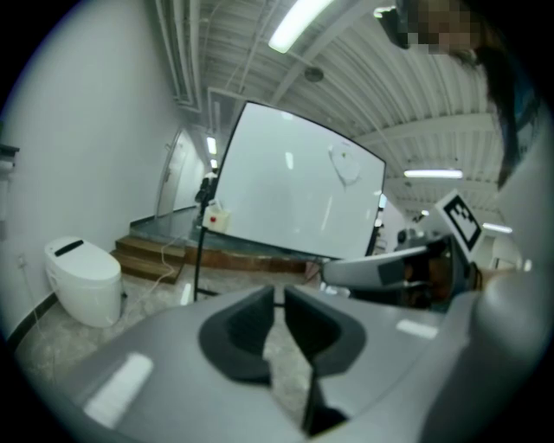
What's the distance from my viewpoint to pixel (193,260), in inches? Just the number.
64.7

which is nearer, pixel (347,236) or pixel (242,177)
pixel (242,177)

I'd like the distance from the camera to pixel (389,243). Measure in inches. Just the number.
153.1

Taking depth into account, what's the distance between pixel (352,197) and pixel (193,260), in inches? Just the number.
81.2

Find the distance between pixel (335,133) and the camera. Measure in inches. Just the number.
31.3

